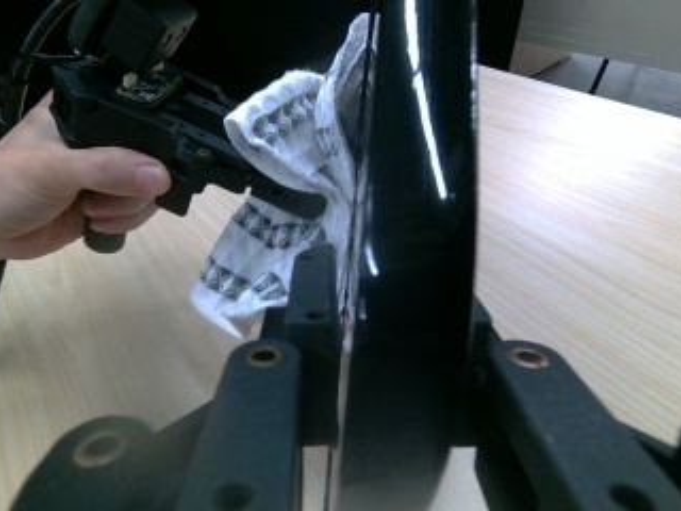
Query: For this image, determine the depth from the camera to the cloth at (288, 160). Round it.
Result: 8 inches
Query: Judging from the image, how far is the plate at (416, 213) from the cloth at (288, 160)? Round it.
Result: 6 inches
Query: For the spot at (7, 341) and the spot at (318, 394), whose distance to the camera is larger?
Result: the spot at (7, 341)
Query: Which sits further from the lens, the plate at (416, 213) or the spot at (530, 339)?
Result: the spot at (530, 339)
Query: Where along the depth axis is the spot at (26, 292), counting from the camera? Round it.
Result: 14 inches
